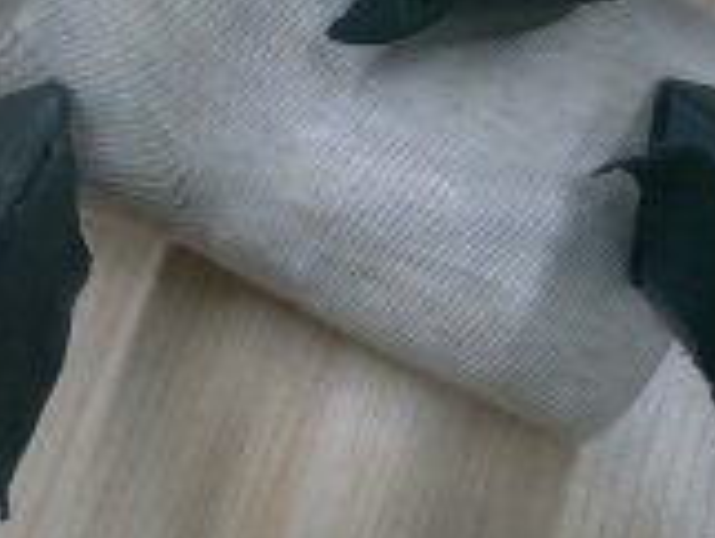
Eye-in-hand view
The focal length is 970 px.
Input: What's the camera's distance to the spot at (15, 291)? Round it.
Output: The distance from the camera to the spot at (15, 291) is 3 in.
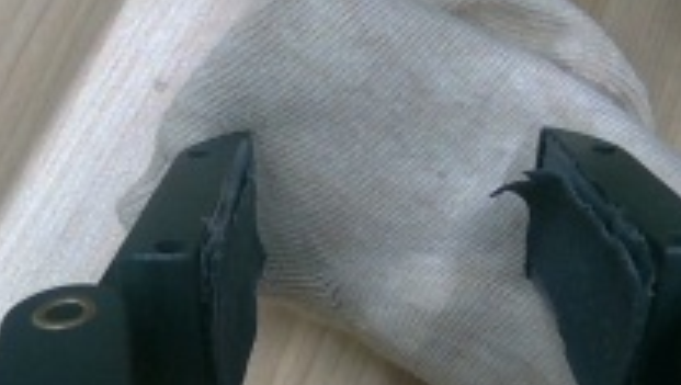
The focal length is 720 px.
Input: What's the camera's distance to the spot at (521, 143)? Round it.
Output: The distance from the camera to the spot at (521, 143) is 4 in.
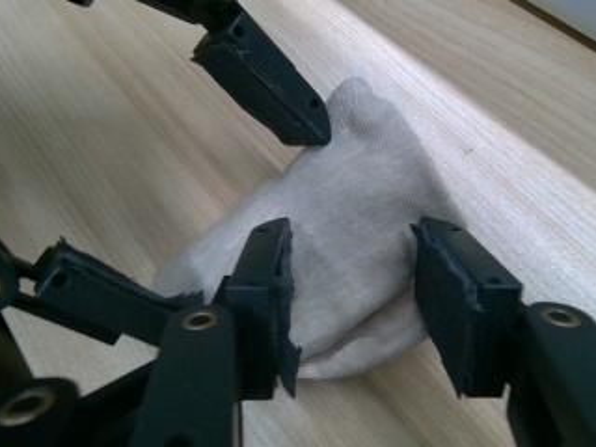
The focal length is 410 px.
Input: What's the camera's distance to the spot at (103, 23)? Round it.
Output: The distance from the camera to the spot at (103, 23) is 8 in.
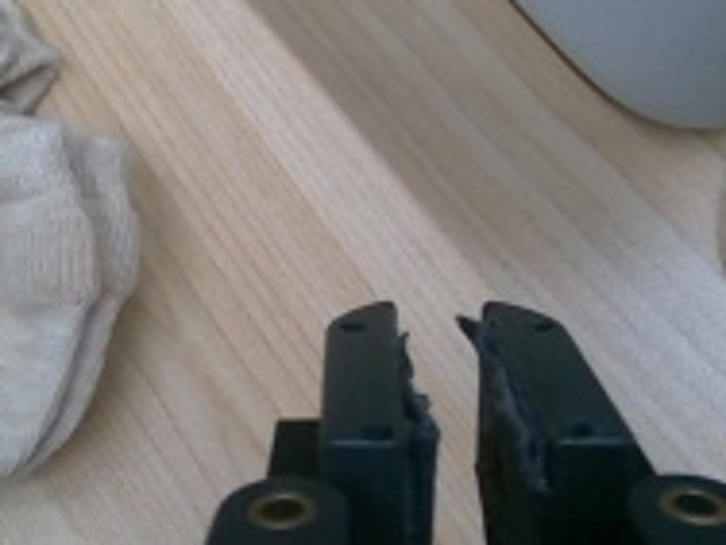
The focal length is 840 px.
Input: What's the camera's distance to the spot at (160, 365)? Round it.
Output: The distance from the camera to the spot at (160, 365) is 7 in.
